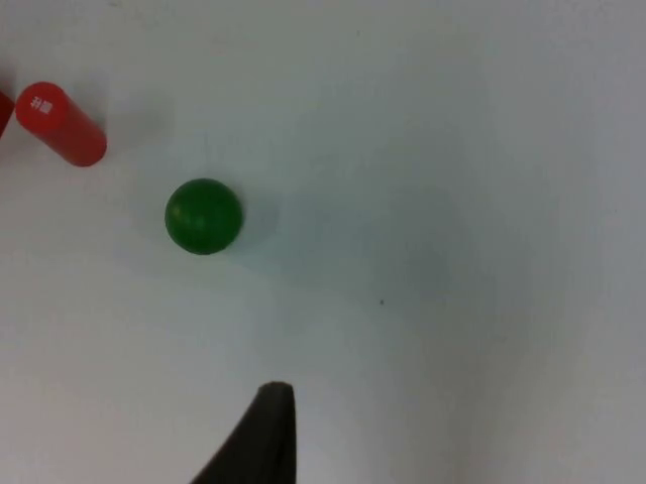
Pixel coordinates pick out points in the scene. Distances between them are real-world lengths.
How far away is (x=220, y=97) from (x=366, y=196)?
116 millimetres

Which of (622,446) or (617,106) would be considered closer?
(622,446)

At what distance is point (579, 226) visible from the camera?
1.236 feet

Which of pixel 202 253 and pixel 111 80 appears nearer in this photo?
pixel 202 253

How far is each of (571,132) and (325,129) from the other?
0.15 meters

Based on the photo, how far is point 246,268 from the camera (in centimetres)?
37.5

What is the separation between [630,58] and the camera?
0.40 metres

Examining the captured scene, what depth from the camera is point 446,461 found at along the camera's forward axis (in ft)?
1.15

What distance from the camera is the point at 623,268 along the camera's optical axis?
371 mm

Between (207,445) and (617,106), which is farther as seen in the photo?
(617,106)

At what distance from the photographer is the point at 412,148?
390mm

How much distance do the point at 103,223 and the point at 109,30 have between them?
0.436 feet

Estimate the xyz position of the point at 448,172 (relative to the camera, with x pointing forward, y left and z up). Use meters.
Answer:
(0.386, -0.079, 0.054)

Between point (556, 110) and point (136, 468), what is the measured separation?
33.4cm

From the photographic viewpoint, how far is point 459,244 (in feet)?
1.23

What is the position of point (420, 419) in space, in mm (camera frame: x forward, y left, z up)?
(354, -56, -92)

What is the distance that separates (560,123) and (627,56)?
0.07m

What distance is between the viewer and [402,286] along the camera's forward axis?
371mm

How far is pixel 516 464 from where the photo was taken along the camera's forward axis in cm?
34.8

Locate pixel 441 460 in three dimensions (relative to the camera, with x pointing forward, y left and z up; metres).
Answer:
(0.349, -0.067, -0.113)

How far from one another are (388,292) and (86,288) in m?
0.18
